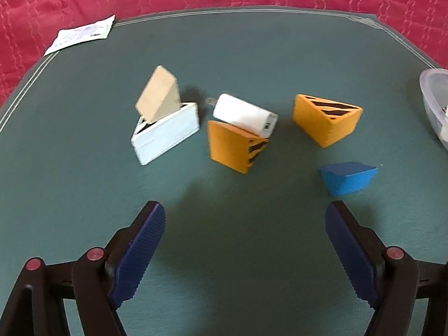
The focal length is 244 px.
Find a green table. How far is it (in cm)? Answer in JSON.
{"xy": [245, 56], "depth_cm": 31.0}
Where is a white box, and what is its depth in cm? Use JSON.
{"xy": [165, 133], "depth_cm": 17.9}
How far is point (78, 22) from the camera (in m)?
0.418
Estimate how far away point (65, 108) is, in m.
0.228
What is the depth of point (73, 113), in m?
0.223
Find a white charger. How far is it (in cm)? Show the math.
Location: (245, 116)
Opposite edges: (215, 104), (274, 127)
Size in pixels = √((274 - 215)² + (127 - 104)²) = 63 px
Real size ≈ 5.0 cm
Distance = focal length · real size / size in pixels = 244 · 5.0 / 63 = 19.4 cm
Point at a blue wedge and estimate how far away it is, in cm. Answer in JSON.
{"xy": [348, 178], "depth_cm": 15.2}
